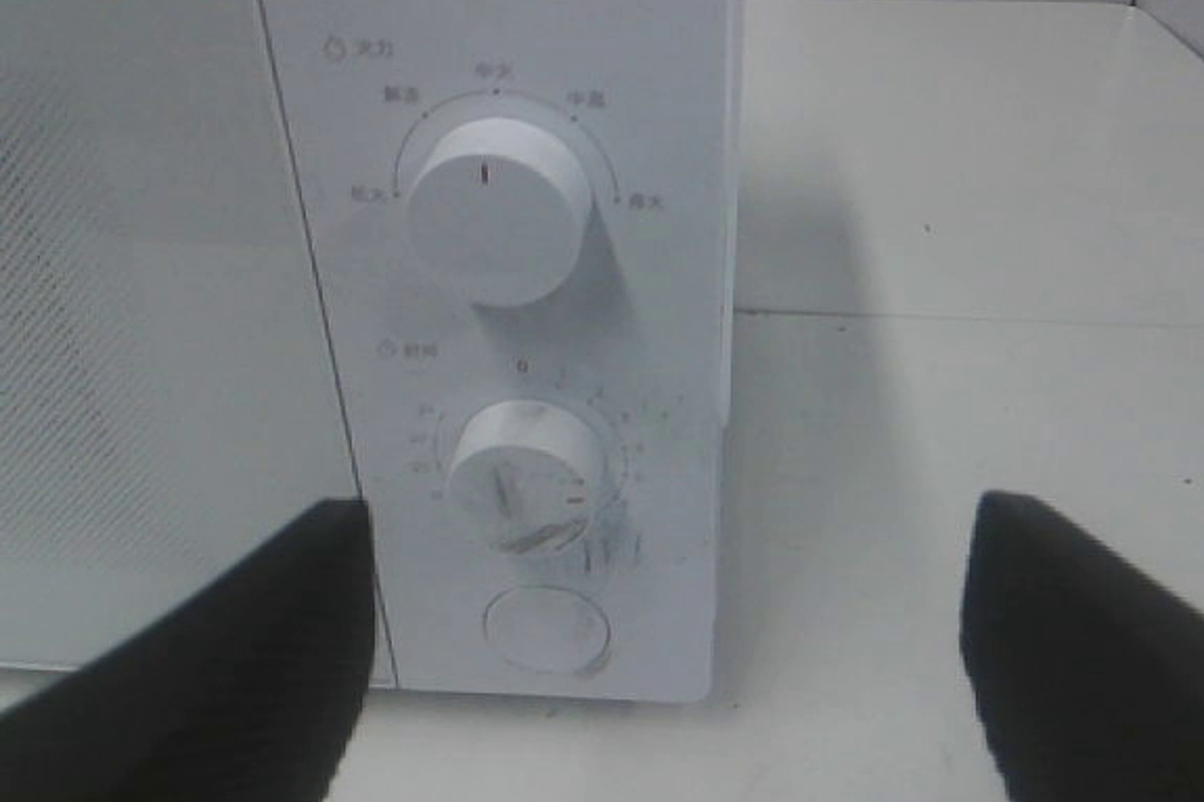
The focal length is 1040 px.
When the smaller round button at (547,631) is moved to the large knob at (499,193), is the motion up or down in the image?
up
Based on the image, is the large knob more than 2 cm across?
yes
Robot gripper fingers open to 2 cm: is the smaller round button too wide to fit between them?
yes
